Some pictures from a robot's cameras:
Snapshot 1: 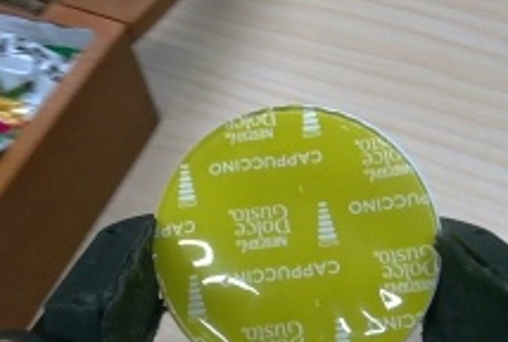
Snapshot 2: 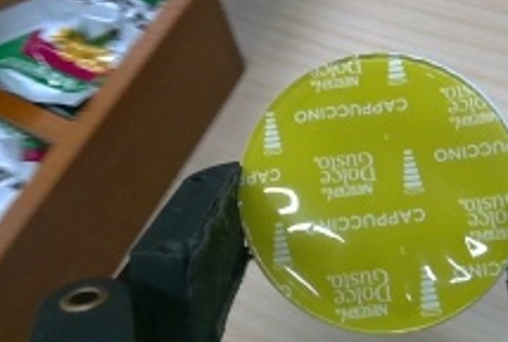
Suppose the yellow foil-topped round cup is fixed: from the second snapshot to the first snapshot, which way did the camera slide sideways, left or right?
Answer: Right
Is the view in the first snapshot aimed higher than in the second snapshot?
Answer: Yes
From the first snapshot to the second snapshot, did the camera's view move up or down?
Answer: Down
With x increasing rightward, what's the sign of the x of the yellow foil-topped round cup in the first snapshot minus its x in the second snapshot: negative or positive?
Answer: Negative
